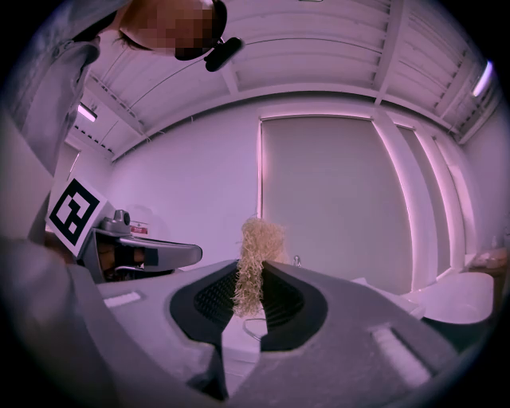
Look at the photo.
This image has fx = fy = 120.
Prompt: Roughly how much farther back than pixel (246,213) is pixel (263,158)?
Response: 27.3 centimeters behind.

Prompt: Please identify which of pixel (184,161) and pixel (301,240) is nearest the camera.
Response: Pixel (301,240), by the look of it.

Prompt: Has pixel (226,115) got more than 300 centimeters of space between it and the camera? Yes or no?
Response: No.

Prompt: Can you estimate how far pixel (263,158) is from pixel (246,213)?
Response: Around 62.6 centimeters, point to point.

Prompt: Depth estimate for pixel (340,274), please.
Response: Around 70.9 centimeters.

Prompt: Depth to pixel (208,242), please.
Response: I'd estimate 89.9 centimeters.

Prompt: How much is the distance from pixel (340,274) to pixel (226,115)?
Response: Around 211.3 centimeters, point to point.

